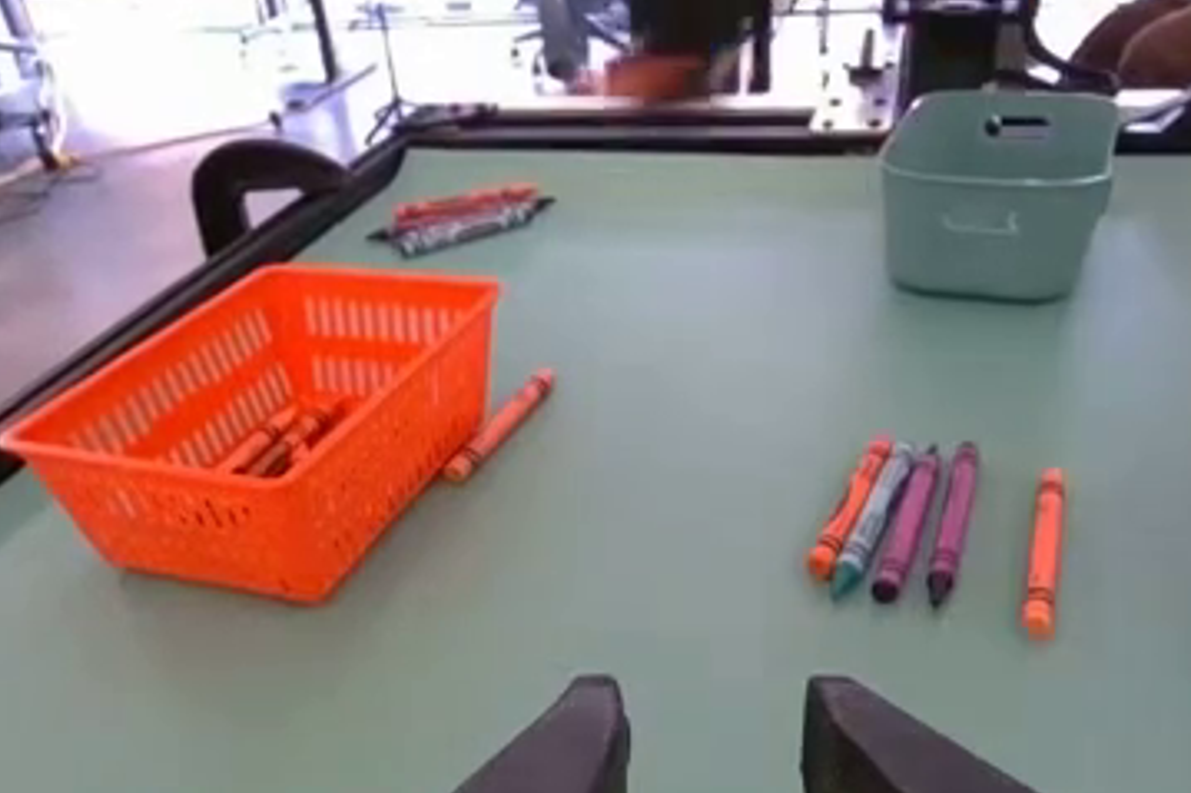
camera to the orange crayon seen at [821, 562] distance pls
1: 713 mm
2: 335 mm
2: 335 mm
camera to the purple crayon seen at [894, 565] distance pls
1: 170 mm
2: 331 mm
2: 331 mm
camera to the orange bin seen at [363, 336] distance pls
1: 433 mm
2: 893 mm
1: 433 mm
camera to the teal bin seen at [983, 137] distance pls
1: 219 mm
2: 582 mm
3: 357 mm
4: 949 mm
2: 582 mm
